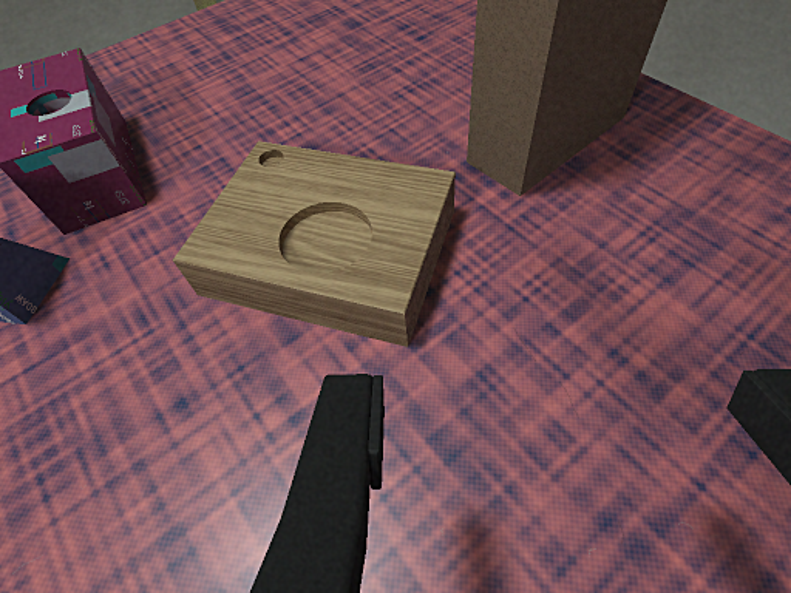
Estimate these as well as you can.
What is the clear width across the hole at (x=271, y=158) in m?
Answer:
0.013
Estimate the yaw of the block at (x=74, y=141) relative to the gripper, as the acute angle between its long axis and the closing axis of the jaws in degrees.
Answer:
64
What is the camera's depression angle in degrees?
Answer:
55
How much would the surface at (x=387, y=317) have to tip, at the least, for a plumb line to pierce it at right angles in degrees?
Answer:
89
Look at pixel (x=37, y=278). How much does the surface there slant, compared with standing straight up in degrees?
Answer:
0
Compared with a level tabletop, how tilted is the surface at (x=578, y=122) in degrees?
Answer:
90
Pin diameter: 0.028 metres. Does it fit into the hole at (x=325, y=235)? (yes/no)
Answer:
Yes.
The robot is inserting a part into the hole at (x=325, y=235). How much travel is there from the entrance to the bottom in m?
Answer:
0.006
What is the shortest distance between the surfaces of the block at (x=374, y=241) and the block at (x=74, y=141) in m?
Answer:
0.062
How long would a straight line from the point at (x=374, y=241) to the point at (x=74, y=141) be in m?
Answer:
0.155
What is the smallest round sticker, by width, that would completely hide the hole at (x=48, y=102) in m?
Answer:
0.023
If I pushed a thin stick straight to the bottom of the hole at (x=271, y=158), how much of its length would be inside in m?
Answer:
0.005
